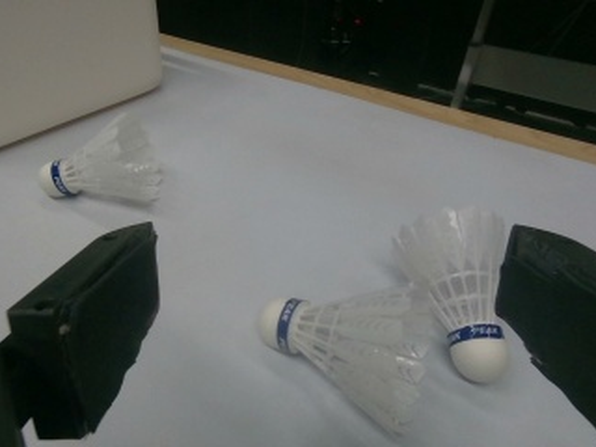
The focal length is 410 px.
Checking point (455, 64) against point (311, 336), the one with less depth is point (311, 336).
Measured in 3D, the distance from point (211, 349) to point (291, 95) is 0.334 m.
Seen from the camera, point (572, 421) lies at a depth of 0.192 m.
